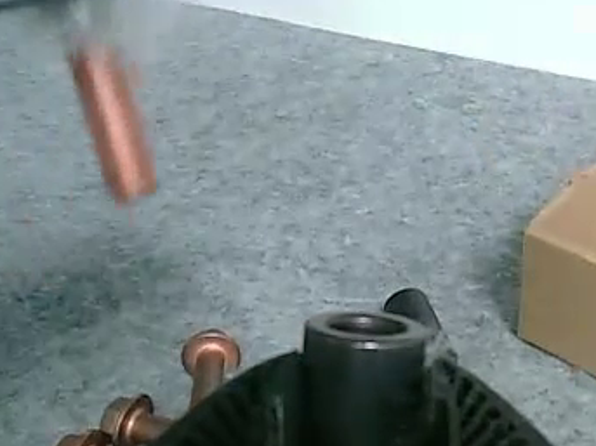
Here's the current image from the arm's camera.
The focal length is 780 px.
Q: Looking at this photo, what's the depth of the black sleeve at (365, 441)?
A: 0.114 metres
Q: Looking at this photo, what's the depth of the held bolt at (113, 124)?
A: 0.135 metres
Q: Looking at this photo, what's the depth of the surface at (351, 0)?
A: 0.523 metres
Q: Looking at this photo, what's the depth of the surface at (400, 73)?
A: 0.473 metres
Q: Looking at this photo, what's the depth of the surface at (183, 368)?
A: 0.293 metres
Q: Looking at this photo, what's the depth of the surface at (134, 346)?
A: 0.306 metres
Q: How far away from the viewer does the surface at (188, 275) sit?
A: 0.336 metres
